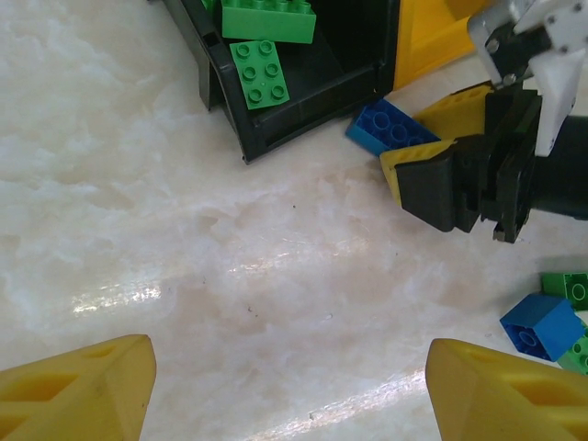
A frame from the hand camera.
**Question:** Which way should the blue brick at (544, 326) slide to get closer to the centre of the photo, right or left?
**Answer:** left

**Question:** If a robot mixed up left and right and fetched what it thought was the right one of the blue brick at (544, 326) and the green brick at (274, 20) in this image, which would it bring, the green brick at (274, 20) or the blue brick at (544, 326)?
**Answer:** the green brick

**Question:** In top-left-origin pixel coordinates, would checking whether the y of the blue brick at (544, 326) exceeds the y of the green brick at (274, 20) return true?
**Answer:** yes

